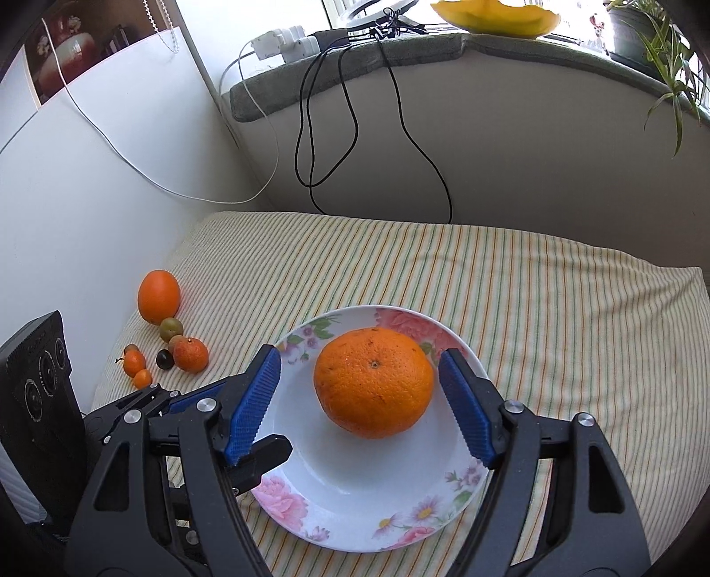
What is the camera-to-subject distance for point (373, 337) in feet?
0.490

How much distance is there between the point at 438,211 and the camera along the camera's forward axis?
43.4 cm

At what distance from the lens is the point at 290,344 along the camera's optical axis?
7.80 inches

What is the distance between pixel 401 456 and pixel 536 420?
11.3 centimetres

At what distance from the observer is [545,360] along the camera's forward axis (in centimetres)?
16.1

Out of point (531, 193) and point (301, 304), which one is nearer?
point (301, 304)

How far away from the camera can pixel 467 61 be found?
22.7cm

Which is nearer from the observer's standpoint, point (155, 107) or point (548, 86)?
point (548, 86)

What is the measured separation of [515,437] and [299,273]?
25.5cm

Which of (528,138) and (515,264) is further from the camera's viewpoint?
(528,138)

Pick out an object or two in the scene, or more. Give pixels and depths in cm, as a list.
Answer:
- big orange (373, 381): 12.9 cm
- plate (355, 505): 12.8 cm

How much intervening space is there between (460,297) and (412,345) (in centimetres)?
9.2

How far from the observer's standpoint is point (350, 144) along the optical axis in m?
0.376

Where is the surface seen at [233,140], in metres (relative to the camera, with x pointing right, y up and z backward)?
(-0.261, 0.297, -0.477)

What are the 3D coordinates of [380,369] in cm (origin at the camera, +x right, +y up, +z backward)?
(1.2, -4.5, -13.3)

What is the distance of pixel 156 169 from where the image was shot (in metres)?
0.347

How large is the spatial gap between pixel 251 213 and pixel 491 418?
1.363 feet

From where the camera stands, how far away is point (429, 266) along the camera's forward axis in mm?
246
